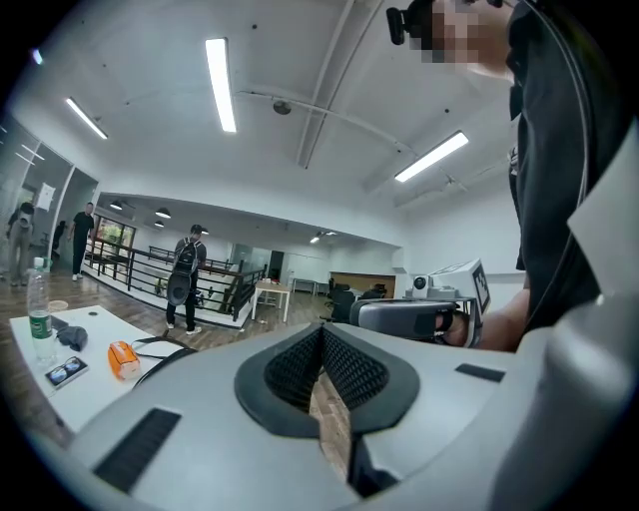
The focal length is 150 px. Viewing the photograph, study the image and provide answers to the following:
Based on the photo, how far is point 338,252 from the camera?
6.247 metres

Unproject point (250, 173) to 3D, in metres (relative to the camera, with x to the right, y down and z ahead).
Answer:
(-1.362, -1.508, 2.624)

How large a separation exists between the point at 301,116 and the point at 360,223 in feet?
7.629

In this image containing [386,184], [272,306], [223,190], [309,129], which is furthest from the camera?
[272,306]

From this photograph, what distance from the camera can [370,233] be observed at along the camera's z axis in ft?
10.614

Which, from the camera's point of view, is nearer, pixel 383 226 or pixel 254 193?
pixel 254 193

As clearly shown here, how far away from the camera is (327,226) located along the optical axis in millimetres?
2966

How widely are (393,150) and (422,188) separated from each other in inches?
45.34

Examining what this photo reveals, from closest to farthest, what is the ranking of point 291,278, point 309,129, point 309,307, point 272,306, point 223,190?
point 309,129
point 223,190
point 272,306
point 309,307
point 291,278

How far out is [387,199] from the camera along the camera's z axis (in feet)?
11.492

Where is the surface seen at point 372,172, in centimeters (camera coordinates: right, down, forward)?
(111.4, -162.0, 284.1)

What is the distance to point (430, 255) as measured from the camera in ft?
9.058

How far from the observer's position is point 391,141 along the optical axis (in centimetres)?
164.6

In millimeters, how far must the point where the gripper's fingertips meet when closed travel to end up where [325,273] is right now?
5783

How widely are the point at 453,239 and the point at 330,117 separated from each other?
2982 millimetres

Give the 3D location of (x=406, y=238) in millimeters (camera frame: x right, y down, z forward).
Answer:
(2190, -292, 3458)

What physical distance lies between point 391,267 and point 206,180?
4694 millimetres

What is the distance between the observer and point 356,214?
126.04 inches

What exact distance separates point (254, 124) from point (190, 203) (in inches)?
74.21

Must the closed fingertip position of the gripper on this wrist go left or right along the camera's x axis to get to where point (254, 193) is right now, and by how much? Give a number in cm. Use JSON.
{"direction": "left", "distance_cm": 124.4}

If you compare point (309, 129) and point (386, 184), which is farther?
point (386, 184)

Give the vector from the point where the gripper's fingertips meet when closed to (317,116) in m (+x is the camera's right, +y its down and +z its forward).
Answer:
(-0.044, -2.029, 1.683)

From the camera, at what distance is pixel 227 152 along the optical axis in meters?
2.495

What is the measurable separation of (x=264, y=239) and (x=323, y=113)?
4180mm

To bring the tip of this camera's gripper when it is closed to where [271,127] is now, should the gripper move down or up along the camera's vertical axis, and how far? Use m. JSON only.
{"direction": "up", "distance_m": 2.178}

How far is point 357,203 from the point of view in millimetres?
3246

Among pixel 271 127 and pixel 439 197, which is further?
pixel 439 197
